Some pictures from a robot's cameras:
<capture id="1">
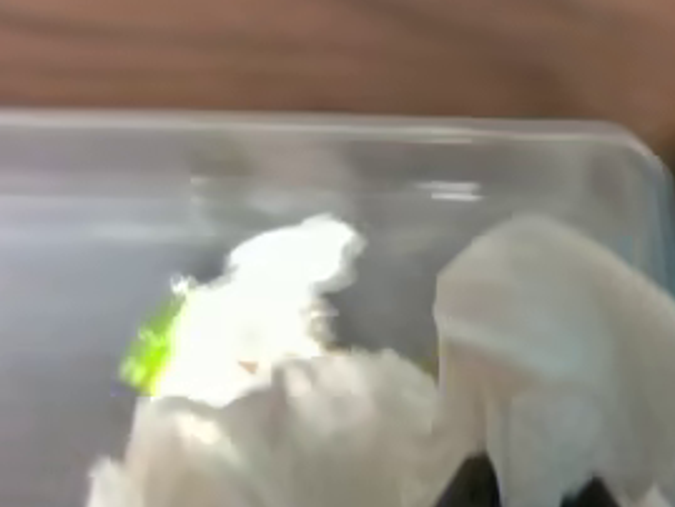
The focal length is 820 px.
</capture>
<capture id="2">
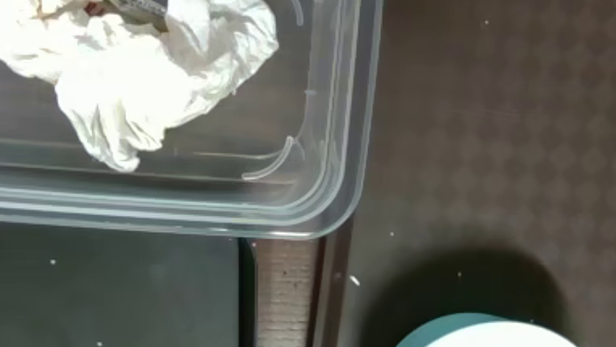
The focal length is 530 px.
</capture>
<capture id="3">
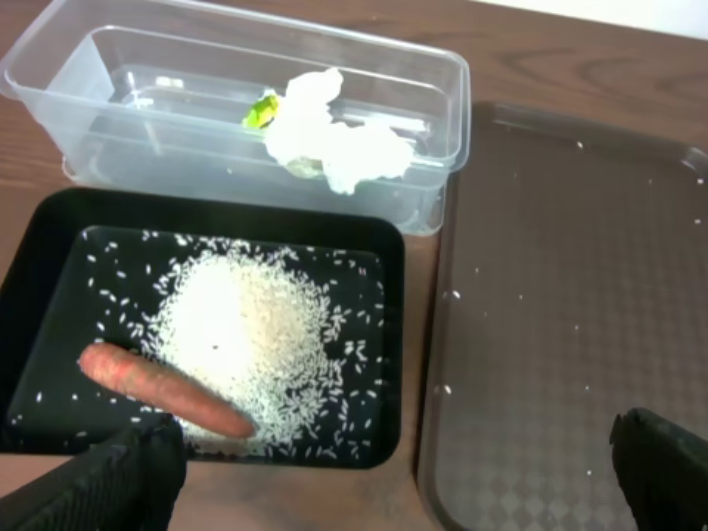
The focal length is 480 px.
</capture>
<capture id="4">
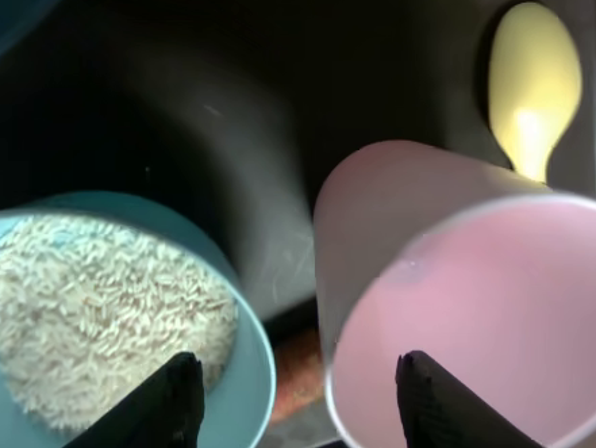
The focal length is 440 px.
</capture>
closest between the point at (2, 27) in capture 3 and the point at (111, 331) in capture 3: the point at (111, 331) in capture 3
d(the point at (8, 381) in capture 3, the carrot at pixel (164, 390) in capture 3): 4.2 inches
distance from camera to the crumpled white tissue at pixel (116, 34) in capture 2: 7.9 inches
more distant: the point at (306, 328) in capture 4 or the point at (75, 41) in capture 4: the point at (306, 328) in capture 4
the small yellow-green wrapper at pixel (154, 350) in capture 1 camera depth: 11.5 inches
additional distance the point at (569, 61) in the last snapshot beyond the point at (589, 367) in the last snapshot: 1.5 inches
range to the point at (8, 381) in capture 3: 13.3 inches
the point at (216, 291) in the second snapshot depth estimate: 10.7 inches
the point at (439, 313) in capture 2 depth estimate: 11.0 inches
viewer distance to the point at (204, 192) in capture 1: 14.0 inches
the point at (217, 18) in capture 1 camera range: 15.4 inches
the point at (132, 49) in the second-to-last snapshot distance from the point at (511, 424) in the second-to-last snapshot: 17.5 inches
